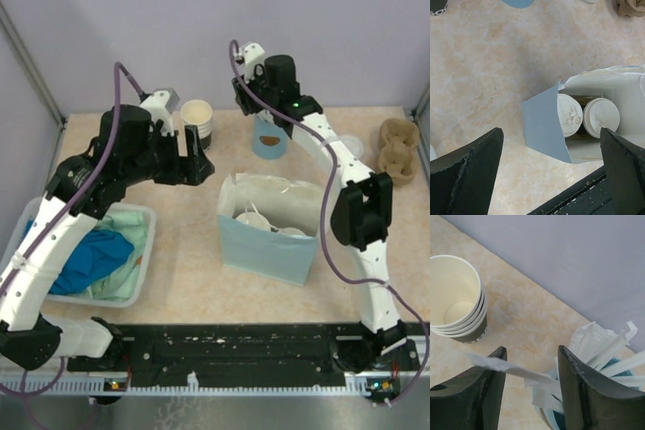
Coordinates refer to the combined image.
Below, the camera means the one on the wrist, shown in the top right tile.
Input: Euclidean distance, fingertips → the open light blue paper bag at pixel (541, 125)? Answer in meters. Return JSON.
Output: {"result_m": 0.191}
